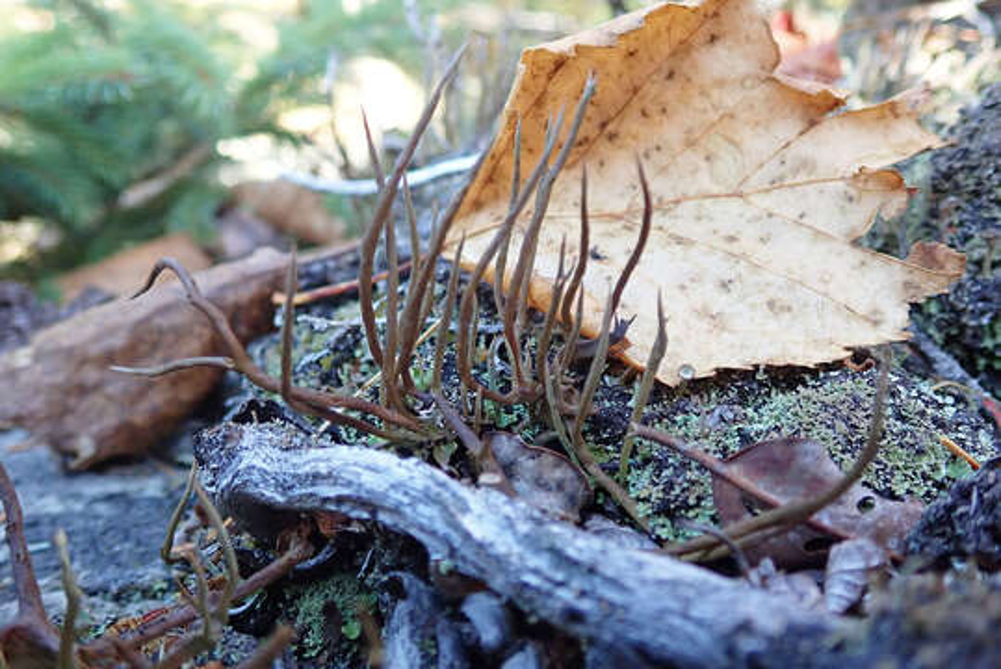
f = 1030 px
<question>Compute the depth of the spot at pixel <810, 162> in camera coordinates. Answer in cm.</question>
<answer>The distance between the lens and the spot at pixel <810, 162> is 13.7 centimetres.</answer>
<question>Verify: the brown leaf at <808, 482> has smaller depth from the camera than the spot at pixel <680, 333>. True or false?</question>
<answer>true</answer>
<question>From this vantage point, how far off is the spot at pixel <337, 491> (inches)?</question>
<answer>The z-distance from the camera to the spot at pixel <337, 491> is 4.2 inches.</answer>
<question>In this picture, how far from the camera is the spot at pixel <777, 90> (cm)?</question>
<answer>From where the picture was taken, the spot at pixel <777, 90> is about 13.9 centimetres away.</answer>
